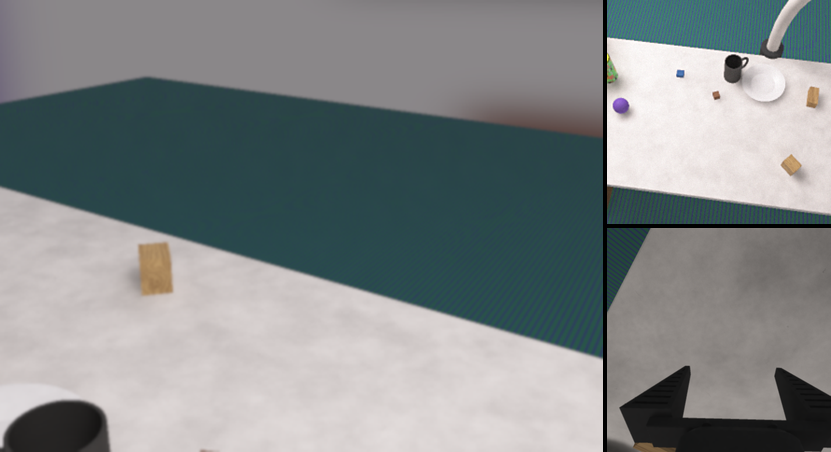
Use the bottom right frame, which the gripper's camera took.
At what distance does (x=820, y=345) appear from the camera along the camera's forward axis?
207mm

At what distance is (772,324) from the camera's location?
19.4 cm

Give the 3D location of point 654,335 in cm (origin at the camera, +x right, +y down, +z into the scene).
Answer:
(-8.1, -0.5, 20.5)

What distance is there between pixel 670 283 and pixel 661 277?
0.010m

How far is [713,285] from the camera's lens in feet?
0.567

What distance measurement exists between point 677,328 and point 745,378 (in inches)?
4.75

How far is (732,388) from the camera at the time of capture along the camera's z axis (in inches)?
9.74

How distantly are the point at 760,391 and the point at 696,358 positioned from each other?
0.364 feet

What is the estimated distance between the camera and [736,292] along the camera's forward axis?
17.6cm

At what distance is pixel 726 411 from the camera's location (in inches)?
10.77

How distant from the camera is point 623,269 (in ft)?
2.675

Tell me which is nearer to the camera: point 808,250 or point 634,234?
point 808,250

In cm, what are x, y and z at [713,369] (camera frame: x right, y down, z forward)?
(-0.7, 4.2, 22.9)

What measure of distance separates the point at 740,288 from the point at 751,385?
145 mm

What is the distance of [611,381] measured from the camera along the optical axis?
0.804ft

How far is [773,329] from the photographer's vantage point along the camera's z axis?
0.197 metres

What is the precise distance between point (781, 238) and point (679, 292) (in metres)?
0.113

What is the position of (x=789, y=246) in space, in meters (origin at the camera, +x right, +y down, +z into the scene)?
(0.067, -0.088, 0.154)

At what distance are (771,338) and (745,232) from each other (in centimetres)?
11.8
